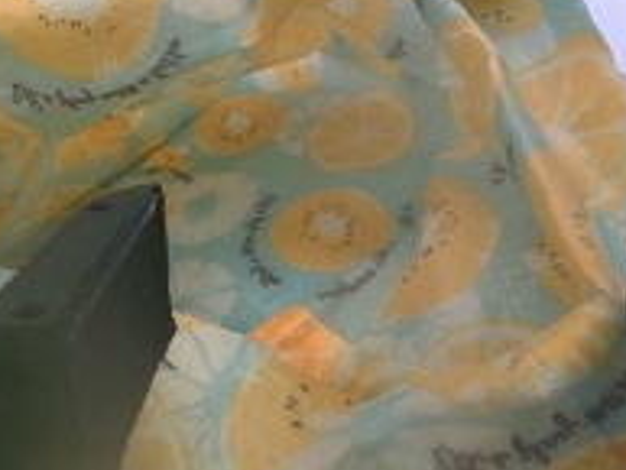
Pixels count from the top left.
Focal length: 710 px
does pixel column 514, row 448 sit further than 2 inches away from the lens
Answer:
Yes
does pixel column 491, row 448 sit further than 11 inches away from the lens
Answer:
No
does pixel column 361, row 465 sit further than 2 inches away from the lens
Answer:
Yes
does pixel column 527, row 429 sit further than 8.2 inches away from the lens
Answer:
No
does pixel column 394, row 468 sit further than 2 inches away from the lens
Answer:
Yes
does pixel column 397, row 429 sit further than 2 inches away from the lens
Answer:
Yes
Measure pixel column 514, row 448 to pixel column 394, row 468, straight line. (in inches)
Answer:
0.8
